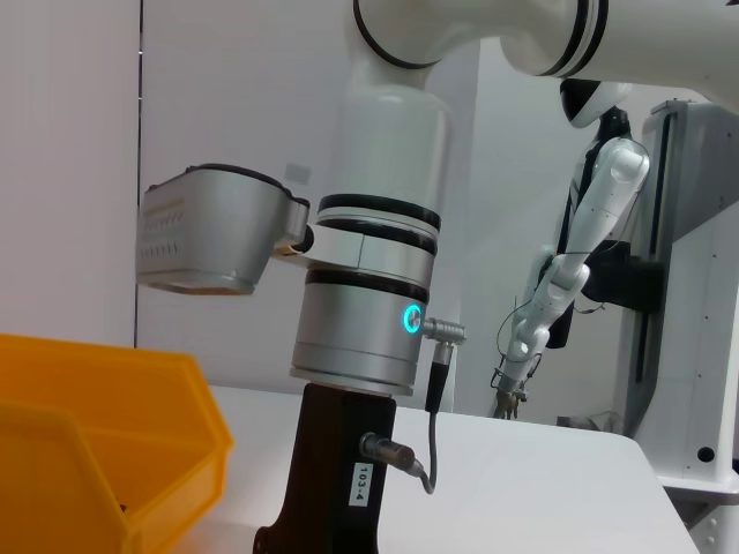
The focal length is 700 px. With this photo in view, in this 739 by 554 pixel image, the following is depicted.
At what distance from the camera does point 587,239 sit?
179.2cm

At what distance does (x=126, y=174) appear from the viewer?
0.83 meters

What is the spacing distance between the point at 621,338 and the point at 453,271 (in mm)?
1310

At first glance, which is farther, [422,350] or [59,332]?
[422,350]

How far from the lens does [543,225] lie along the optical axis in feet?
7.61

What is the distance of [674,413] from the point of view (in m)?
1.82

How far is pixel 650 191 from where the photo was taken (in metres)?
1.92

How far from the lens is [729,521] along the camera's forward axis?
5.833 feet

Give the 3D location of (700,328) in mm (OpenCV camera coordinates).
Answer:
(847, 121, 1779)

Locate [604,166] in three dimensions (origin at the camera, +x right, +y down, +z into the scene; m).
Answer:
(0.618, -0.290, 1.805)

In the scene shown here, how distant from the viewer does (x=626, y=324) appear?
6.340ft

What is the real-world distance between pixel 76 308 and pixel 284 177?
273 millimetres

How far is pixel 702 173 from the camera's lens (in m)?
1.77

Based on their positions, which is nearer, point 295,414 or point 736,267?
point 295,414

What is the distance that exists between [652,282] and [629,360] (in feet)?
0.72

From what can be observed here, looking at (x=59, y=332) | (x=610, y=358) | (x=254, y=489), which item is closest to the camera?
(x=254, y=489)

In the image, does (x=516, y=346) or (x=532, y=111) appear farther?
(x=532, y=111)

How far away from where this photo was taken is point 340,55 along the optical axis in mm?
804

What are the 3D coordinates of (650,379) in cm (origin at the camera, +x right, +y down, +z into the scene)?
(75.4, 25.9, 185.4)

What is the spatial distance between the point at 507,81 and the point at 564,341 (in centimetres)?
89.1

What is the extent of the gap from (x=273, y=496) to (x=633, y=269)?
154.8cm

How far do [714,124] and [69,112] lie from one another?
61.59 inches

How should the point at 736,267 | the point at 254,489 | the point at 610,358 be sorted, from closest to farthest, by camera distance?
1. the point at 254,489
2. the point at 736,267
3. the point at 610,358
